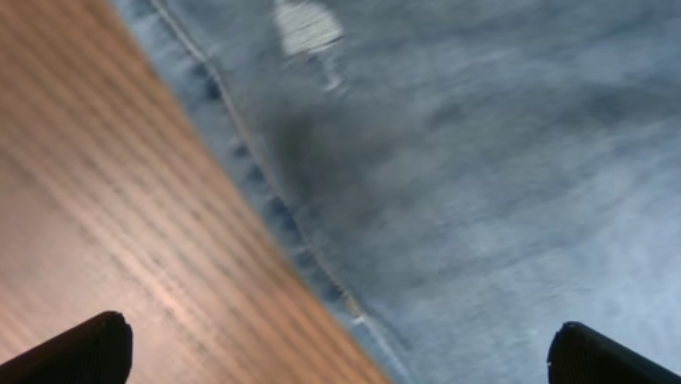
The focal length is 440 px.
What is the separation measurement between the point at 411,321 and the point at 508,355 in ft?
0.152

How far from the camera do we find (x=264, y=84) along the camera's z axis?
15.3cm

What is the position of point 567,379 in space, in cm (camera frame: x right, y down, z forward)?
(4.6, 3.8, 9.0)

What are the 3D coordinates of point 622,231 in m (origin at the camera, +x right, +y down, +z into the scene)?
(0.113, 0.016, 0.176)

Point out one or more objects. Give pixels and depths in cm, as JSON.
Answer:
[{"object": "jeans", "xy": [522, 140], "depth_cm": 16.3}]

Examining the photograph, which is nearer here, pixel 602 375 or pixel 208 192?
pixel 602 375

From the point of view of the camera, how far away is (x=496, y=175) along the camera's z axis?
0.547ft

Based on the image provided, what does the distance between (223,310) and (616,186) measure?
0.161m

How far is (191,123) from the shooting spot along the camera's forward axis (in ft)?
0.513

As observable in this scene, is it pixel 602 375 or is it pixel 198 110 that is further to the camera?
pixel 198 110

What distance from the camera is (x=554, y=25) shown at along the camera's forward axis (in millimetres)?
152

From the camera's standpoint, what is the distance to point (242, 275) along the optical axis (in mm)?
173

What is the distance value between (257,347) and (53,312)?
8.0 centimetres

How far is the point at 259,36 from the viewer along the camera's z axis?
149 mm

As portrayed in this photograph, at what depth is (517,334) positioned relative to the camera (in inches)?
7.33

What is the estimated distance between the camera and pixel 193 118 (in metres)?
0.156

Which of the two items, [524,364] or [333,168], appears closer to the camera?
[333,168]

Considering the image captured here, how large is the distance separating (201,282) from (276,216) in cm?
4.0
